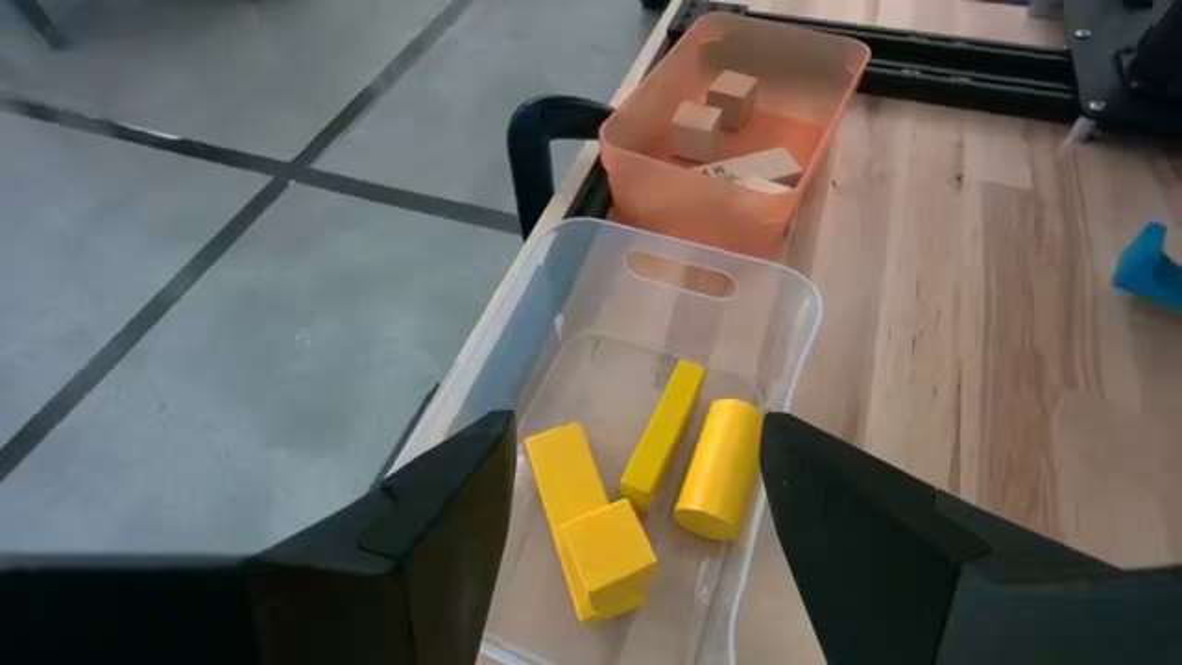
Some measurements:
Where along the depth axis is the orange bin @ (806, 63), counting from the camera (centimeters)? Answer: 44.8 cm
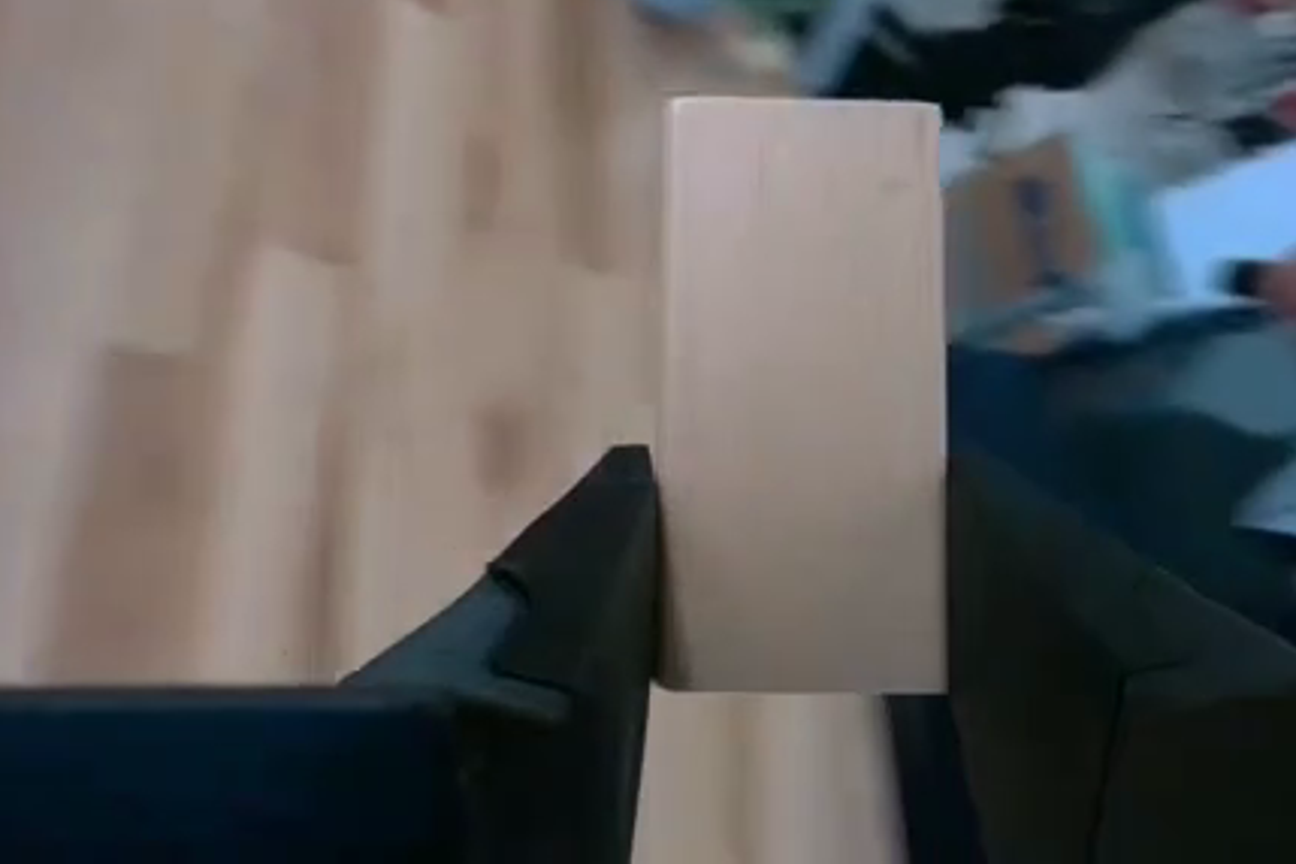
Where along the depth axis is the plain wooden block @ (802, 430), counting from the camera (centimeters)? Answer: 10.2 cm
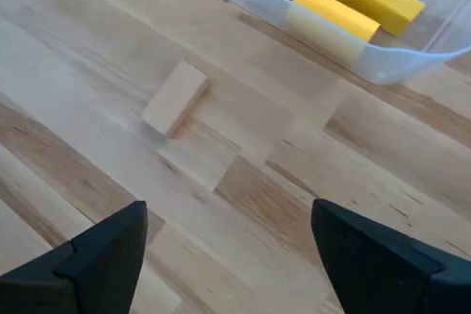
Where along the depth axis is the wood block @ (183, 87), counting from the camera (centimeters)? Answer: 26.2 cm
